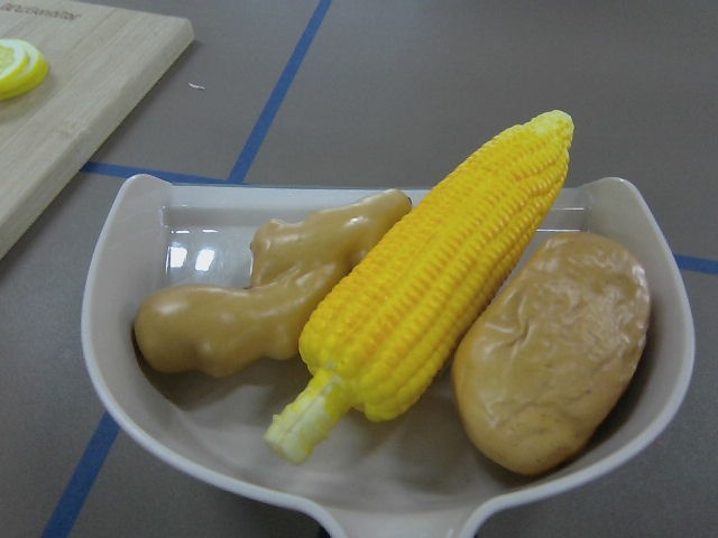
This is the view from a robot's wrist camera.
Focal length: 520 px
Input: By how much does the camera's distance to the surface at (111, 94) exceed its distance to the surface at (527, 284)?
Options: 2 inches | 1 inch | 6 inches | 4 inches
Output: 6 inches
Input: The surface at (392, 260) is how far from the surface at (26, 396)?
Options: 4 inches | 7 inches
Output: 7 inches
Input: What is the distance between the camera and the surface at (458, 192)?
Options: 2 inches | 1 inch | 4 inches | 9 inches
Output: 9 inches
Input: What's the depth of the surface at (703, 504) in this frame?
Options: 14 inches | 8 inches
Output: 8 inches
